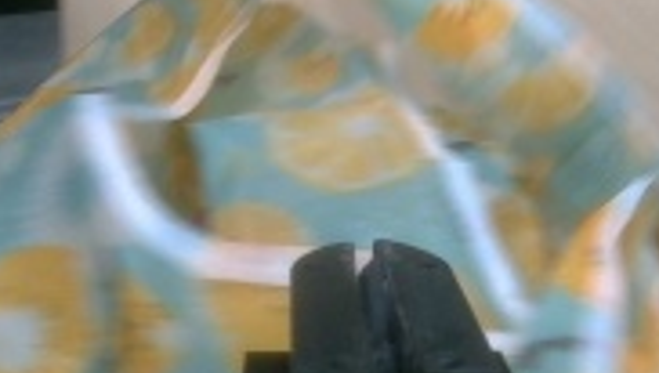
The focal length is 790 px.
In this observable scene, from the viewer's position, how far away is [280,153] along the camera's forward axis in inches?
8.52

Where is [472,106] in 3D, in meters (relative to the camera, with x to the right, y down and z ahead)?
(0.041, -0.023, 0.234)

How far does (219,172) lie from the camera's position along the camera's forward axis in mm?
212

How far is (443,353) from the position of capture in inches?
3.13

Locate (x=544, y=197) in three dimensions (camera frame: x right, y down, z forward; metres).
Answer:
(0.060, 0.003, 0.226)

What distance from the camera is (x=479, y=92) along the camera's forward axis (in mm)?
232

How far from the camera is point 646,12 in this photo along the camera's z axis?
422mm

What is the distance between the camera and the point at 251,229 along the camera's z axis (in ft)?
0.649

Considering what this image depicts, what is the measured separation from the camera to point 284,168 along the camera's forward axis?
21.3 centimetres

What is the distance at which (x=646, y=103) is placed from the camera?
367 mm

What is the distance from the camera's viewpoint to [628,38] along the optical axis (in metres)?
0.406

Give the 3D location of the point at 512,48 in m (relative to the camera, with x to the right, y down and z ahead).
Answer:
(0.051, -0.038, 0.227)
